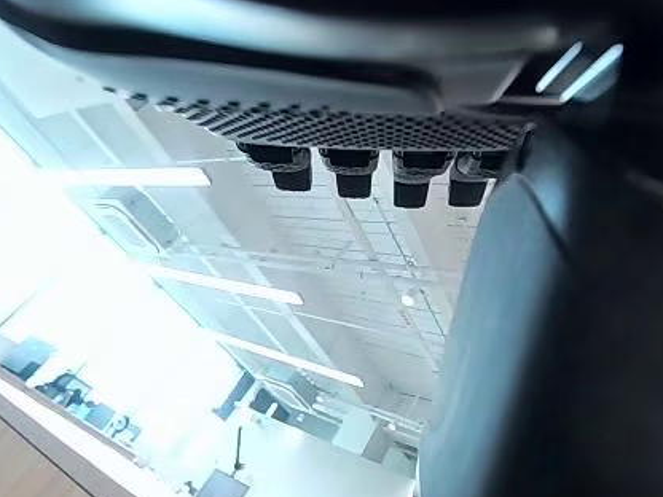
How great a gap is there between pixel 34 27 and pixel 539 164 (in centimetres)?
5.6

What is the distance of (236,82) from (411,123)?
2.4 cm

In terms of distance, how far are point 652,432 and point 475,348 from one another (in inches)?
0.78

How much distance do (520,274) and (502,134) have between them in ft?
0.089

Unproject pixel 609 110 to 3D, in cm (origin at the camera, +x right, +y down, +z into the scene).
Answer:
(2.8, -1.4, 4.6)

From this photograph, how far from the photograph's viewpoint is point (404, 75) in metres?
0.052

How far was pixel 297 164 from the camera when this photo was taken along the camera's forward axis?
153 millimetres

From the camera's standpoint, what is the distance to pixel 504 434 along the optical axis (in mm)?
51

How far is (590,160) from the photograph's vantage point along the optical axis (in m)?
0.046

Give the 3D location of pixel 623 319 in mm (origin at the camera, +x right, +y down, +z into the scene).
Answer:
(29, 7, 44)

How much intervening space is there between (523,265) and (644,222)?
0.042 feet

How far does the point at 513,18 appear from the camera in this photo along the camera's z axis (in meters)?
0.044

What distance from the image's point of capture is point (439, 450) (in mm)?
62

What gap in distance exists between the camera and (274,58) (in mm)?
53

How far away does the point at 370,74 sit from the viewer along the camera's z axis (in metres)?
0.052

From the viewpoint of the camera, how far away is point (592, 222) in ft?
0.149

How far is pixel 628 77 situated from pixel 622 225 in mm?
15

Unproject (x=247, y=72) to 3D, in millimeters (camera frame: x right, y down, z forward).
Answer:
(-10, -21, 57)
